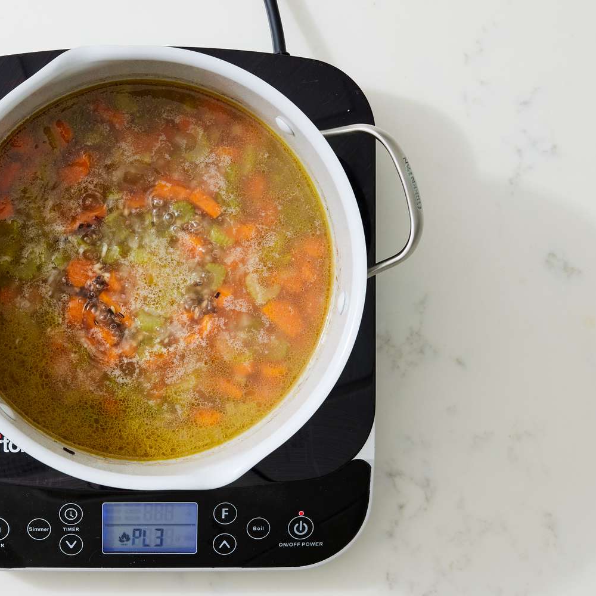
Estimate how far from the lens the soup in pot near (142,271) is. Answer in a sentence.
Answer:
The soup in pot near (142,271) sits 25 inches from the camera.
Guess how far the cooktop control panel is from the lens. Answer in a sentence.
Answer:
From the lens, the cooktop control panel is about 27 inches away.
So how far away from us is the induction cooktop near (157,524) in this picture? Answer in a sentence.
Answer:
The induction cooktop near (157,524) is at a depth of 27 inches.
